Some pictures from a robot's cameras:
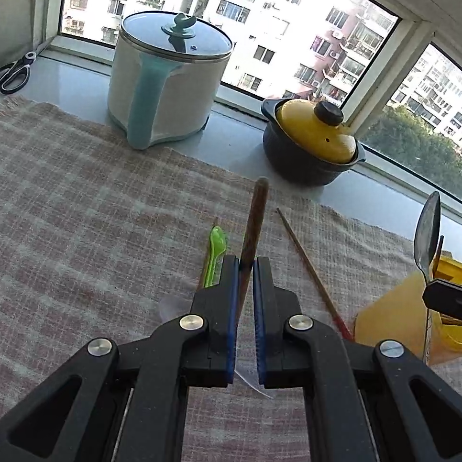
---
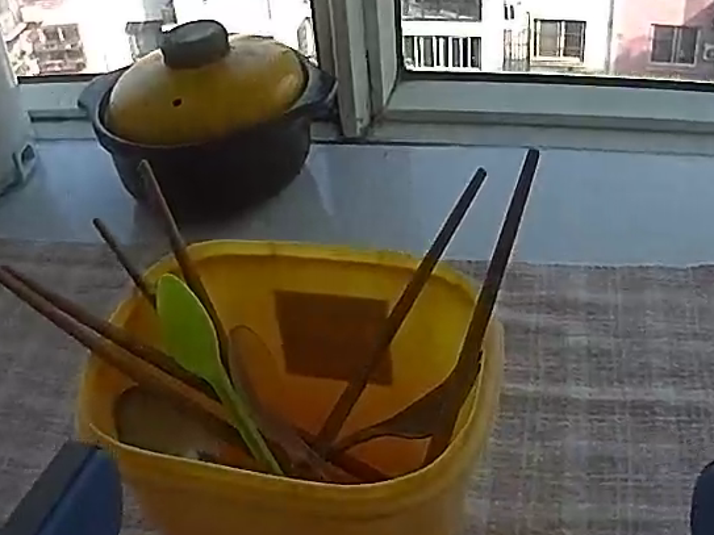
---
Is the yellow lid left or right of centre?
Left.

